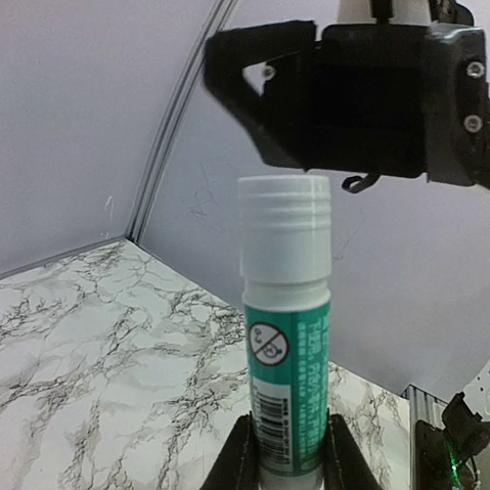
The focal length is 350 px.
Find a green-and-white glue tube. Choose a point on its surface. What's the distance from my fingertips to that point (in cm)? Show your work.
Where the fingertips would meet: pixel (290, 430), depth ≈ 9.3 cm
Green-and-white glue tube: pixel (284, 209), depth ≈ 6.4 cm
Forward = object depth − fingertip depth = 6.4 − 9.3 = -2.9 cm
Right of the fingertips ≈ -0.1 cm
Down from the fingertips ≈ -6.1 cm
Total distance = √(forward² + right² + down²) = √((-2.9)² + (-0.1)² + (-6.1)²) = 6.8 cm
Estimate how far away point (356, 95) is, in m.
0.14
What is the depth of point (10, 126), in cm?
35.2
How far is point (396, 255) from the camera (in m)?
0.64
